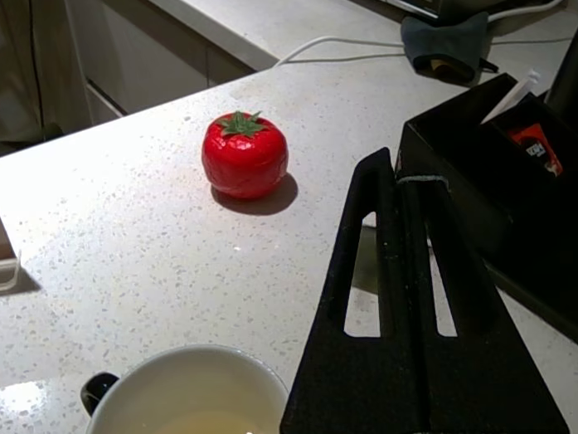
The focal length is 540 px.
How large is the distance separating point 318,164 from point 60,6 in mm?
1082

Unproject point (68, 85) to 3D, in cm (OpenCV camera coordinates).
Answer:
(-61.7, -37.3, 158.5)

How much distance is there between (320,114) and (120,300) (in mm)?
315

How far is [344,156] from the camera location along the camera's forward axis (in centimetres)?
56.4

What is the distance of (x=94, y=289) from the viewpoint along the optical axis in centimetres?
42.9

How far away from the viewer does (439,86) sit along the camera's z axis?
0.681m

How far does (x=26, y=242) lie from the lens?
462mm

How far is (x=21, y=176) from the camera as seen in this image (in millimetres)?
521

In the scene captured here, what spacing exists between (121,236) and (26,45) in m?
1.434

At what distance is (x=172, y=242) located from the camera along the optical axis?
46.7 centimetres

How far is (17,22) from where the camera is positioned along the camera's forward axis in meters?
1.596

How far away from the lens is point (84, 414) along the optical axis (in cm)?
35.6

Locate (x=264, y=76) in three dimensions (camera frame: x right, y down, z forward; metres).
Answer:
(-0.028, -0.175, 0.678)

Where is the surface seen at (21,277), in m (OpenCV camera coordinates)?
(-0.202, 0.046, 0.436)

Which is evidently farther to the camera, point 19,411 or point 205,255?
point 205,255

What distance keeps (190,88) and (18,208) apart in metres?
0.569

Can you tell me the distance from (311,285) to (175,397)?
0.572ft

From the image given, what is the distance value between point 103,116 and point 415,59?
100.9cm

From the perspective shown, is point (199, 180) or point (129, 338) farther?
point (199, 180)

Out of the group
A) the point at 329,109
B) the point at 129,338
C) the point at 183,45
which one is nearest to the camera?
the point at 129,338

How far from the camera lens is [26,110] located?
1.843 metres

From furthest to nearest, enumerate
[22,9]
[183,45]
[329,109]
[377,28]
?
1. [22,9]
2. [183,45]
3. [377,28]
4. [329,109]
